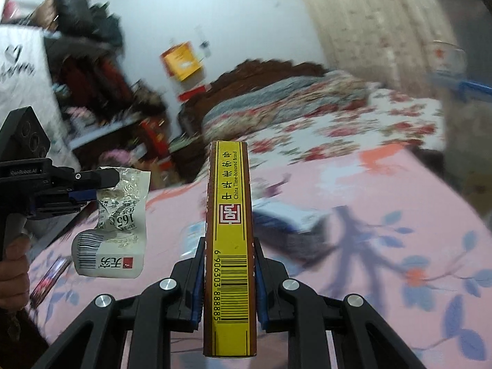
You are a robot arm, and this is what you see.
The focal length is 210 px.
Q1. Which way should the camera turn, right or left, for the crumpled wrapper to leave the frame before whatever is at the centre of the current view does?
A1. Right

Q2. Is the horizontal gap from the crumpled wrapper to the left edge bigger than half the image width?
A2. No

